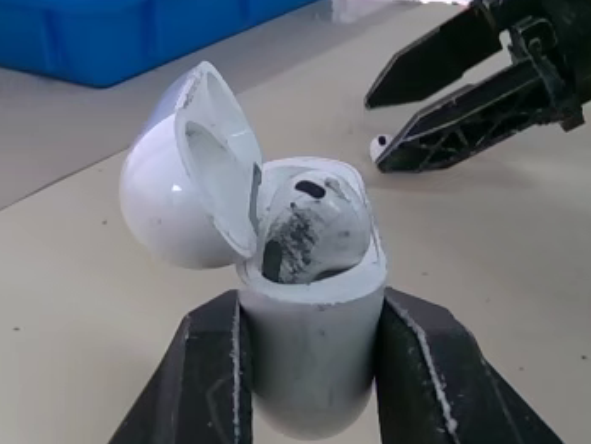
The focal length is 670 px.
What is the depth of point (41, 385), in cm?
19.5
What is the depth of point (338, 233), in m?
0.09
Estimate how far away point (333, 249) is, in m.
0.09
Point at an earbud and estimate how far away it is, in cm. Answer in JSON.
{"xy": [318, 227], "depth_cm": 8.5}
